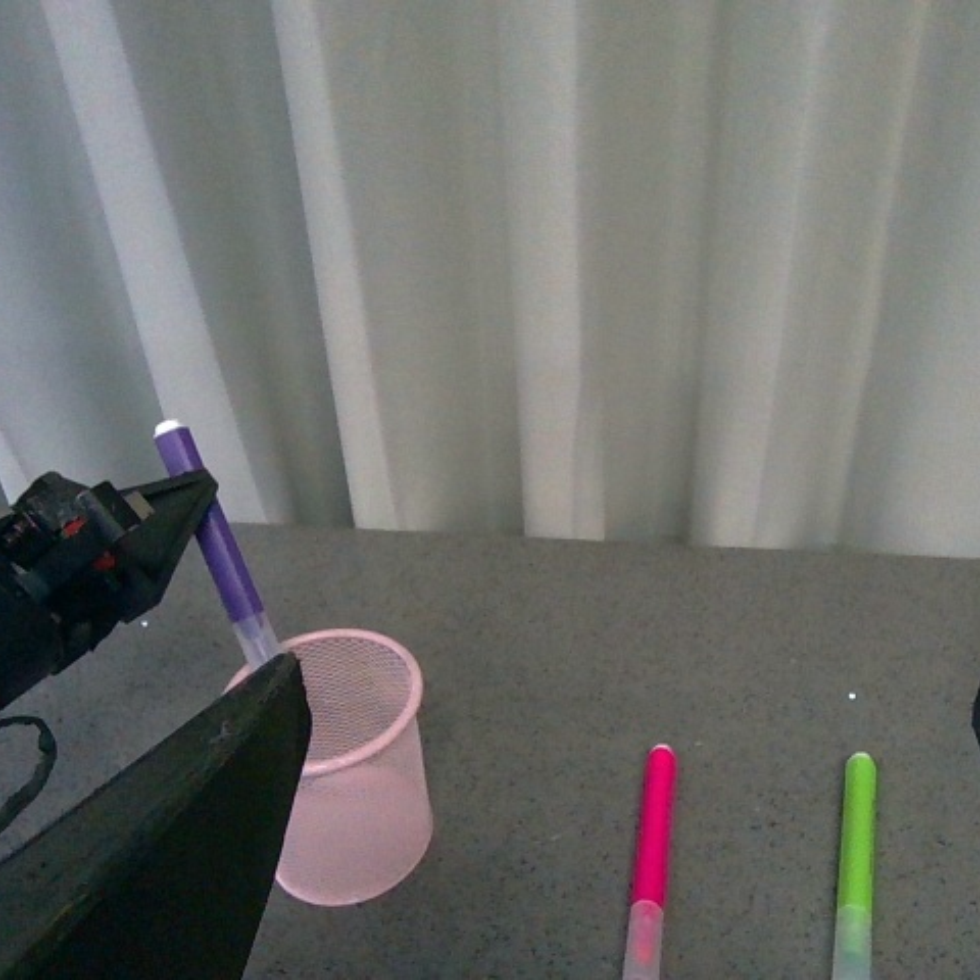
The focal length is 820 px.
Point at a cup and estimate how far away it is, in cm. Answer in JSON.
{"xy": [360, 831], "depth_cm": 34.8}
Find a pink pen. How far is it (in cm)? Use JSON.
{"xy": [658, 776], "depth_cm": 43.2}
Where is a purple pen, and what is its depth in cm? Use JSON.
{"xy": [174, 439], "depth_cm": 33.3}
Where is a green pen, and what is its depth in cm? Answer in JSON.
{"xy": [858, 776], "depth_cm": 42.5}
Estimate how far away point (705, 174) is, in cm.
54.8
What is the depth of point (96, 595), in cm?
29.3
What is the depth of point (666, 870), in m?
0.388
